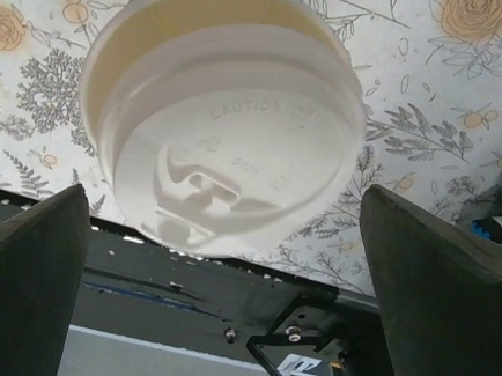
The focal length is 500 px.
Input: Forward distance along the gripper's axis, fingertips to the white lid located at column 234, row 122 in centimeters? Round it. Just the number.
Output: 1
